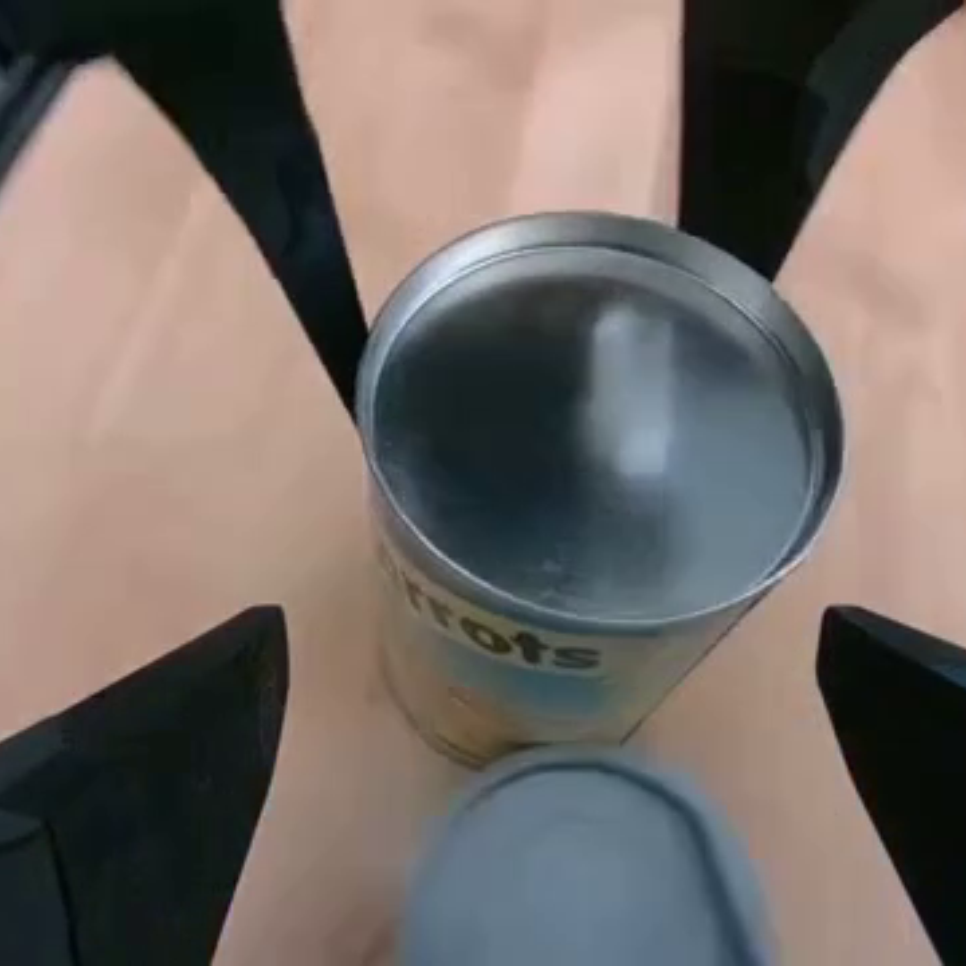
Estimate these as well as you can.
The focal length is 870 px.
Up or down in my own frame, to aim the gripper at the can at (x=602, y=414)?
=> For pointing at the can at (x=602, y=414), the required vertical shift in the gripper's own frame is up.
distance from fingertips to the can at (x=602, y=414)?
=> Measured at the fingertips, my distance to the can at (x=602, y=414) is 30 mm.
